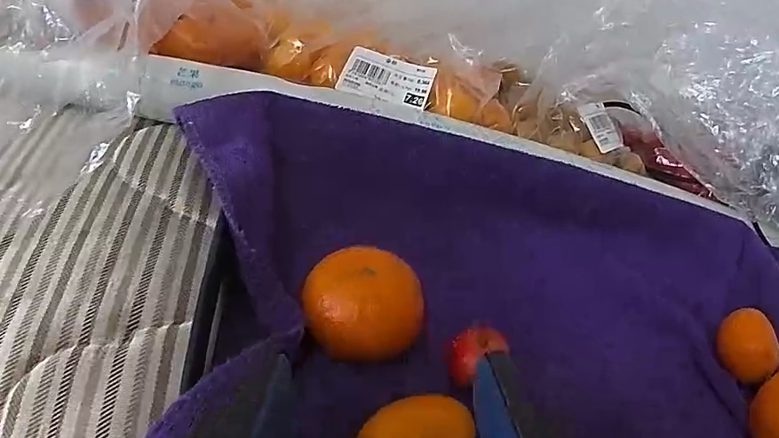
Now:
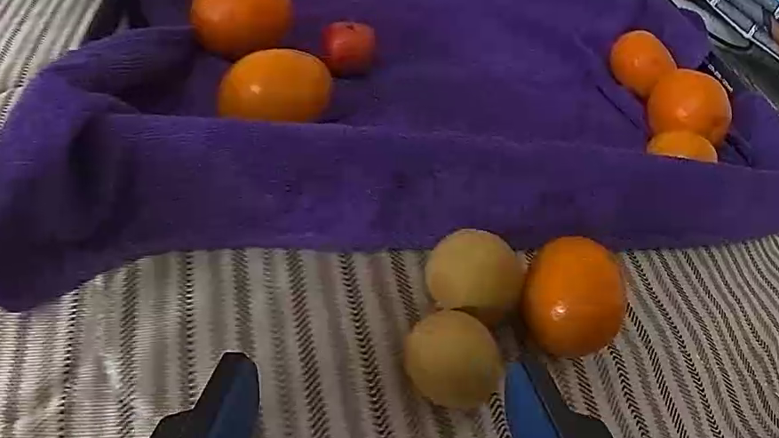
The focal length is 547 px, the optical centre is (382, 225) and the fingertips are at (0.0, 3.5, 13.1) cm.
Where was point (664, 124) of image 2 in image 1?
[769, 436]
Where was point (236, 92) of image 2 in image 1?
out of view
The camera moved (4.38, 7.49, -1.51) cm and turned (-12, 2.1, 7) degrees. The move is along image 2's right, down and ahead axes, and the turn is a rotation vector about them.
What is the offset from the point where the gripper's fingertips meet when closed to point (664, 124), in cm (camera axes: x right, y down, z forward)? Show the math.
Same point in image 1: (769, 436)
Lens distortion: too large to triangulate
Depth: about 22.2 cm
Right of the camera: about 12.8 cm
Down from the camera: about -4.6 cm
Offset = (right, down, depth) - fingertips = (12.8, -4.6, 22.2) - (0.0, 3.5, 13.1) = (12.8, -8.1, 9.1) cm
Between the fingers? no
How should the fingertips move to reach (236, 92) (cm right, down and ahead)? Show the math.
Same point in image 1: out of view, so can't triangulate
Depth: about 16.2 cm
Right of the camera: about -4.5 cm
Down from the camera: about -4.1 cm
Offset = (right, down, depth) - fingertips = (-4.5, -4.1, 16.2) - (0.0, 3.5, 13.1) = (-4.5, -7.6, 3.1) cm
Between the fingers? no
